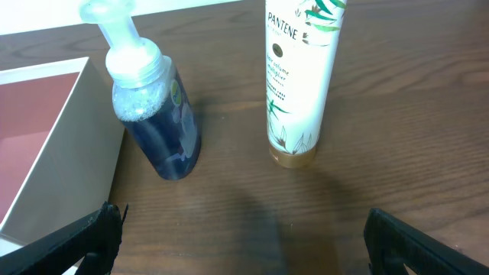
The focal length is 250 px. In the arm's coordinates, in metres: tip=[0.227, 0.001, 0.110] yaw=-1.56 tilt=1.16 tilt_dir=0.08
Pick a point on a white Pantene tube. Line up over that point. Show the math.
White Pantene tube: pixel (302, 23)
Going straight down, the gripper lands: below the picture
Gap right in the picture ≈ 0.038 m
Gap up in the picture ≈ 0.103 m
Picture right, in the arm's axes = (cos(yaw), sin(yaw)) = (cos(-1.56), sin(-1.56)) = (0.011, -1.000)
Picture up, in the arm's axes = (-sin(yaw), cos(yaw)) = (1.000, 0.011)
Move = gap right × picture right + gap up × picture up = 0.038 × (0.011, -1.000) + 0.103 × (1.000, 0.011) = (0.103, -0.037) m
Target = tip + move = (0.227, 0.001) + (0.103, -0.037) = (0.330, -0.036) m
Length of the move = √(0.103² + (-0.037)²) = 0.109 m
Lined up before moving (within 0.02 m)? 0.109 ≥ 0.02, so no
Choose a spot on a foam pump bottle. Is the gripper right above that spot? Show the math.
Foam pump bottle: pixel (150, 99)
Going straight down, the gripper lands: below the picture
Gap right in the picture ≈ -0.075 m
Gap up in the picture ≈ 0.109 m
Picture right, in the arm's axes = (cos(yaw), sin(yaw)) = (cos(-1.56), sin(-1.56)) = (0.011, -1.000)
Picture up, in the arm's axes = (-sin(yaw), cos(yaw)) = (1.000, 0.011)
Move = gap right × picture right + gap up × picture up = -0.075 × (0.011, -1.000) + 0.109 × (1.000, 0.011) = (0.108, 0.076) m
Target = tip + move = (0.227, 0.001) + (0.108, 0.076) = (0.335, 0.077) m
Length of the move = √(0.108² + 0.076²) = 0.132 m
Lined up (within 0.02 m)? 0.132 ≥ 0.02, so no
